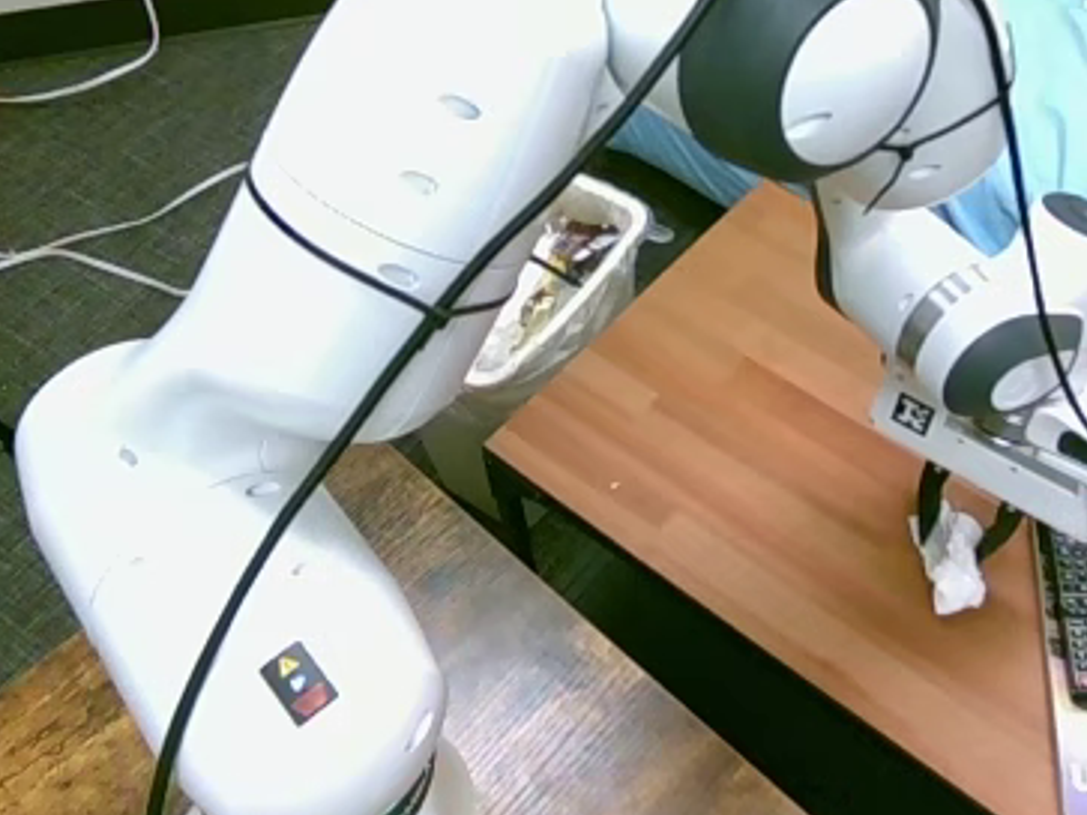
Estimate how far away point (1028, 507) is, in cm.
88.6
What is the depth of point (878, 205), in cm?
60.4
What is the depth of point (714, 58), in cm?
39.6
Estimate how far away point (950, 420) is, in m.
0.899
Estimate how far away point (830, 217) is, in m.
0.755
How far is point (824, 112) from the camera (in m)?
0.402
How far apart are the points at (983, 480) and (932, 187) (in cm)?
40.5
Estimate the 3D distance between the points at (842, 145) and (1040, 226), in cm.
38.8
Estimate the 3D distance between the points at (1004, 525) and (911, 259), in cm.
27.8
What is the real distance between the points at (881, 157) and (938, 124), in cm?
3.3
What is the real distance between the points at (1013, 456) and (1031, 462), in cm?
1.4
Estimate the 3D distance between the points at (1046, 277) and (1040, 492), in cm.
21.4
